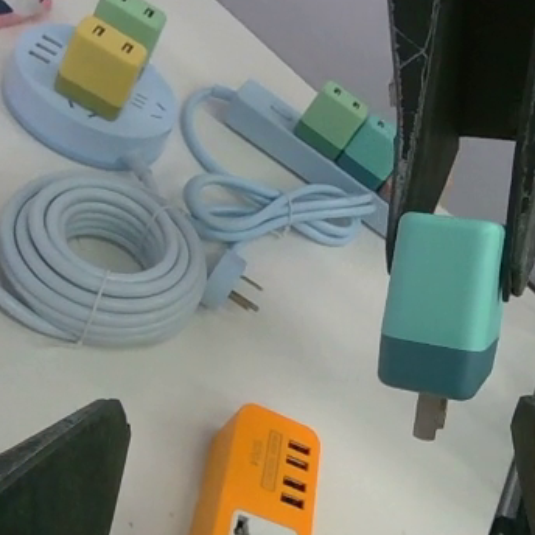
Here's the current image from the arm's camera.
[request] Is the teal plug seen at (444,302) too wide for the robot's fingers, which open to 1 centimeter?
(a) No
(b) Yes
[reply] b
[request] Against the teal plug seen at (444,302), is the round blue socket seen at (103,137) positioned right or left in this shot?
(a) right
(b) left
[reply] b
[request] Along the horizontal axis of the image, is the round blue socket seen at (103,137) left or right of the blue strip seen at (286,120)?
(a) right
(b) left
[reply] b
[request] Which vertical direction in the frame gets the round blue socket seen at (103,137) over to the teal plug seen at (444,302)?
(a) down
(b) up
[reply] a
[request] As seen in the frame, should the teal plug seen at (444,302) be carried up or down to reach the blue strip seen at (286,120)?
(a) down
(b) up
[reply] b
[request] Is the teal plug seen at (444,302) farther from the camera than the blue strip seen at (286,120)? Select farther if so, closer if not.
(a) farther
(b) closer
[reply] b
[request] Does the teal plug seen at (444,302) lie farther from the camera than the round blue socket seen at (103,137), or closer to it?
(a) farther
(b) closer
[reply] b
